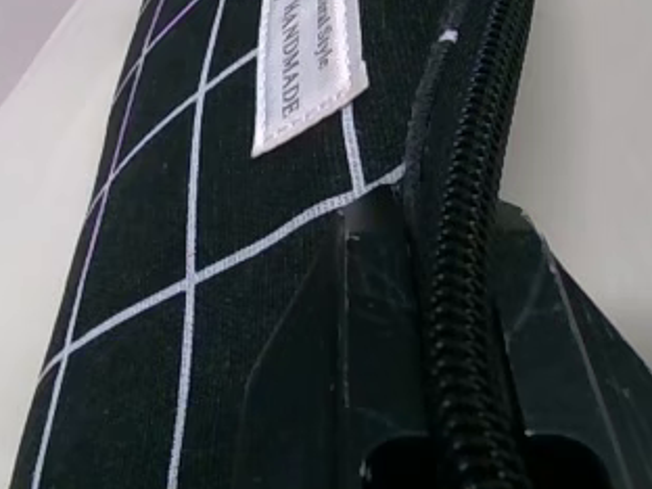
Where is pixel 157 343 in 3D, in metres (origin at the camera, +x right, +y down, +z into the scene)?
(-0.026, 0.015, 0.129)

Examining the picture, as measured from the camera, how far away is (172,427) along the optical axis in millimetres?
119

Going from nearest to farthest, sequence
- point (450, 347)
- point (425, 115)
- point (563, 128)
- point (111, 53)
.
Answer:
point (450, 347) → point (425, 115) → point (563, 128) → point (111, 53)

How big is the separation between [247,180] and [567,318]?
0.070m

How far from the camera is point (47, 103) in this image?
26.1 cm

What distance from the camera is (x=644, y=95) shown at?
0.407 feet

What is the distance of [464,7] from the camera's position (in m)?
0.109

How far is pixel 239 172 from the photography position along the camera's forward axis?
13.6 cm

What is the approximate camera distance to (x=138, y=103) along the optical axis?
0.614 feet

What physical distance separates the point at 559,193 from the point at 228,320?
0.171 feet

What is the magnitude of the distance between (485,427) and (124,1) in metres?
0.242

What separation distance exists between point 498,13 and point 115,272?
3.18 inches

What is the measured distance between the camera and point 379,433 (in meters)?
0.063

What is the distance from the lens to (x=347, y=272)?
77mm

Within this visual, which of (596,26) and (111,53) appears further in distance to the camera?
(111,53)

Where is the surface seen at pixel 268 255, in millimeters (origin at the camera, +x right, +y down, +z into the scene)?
(-9, 2, 122)

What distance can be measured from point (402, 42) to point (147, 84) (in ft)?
0.287

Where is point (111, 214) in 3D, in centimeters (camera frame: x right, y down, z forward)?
(-4.2, -0.6, 16.4)

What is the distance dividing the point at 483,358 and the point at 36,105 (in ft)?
0.750

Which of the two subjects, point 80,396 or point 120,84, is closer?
point 80,396

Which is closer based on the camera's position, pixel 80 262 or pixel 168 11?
pixel 80 262

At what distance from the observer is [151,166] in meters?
0.160

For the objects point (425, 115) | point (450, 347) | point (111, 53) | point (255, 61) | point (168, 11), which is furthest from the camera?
point (111, 53)
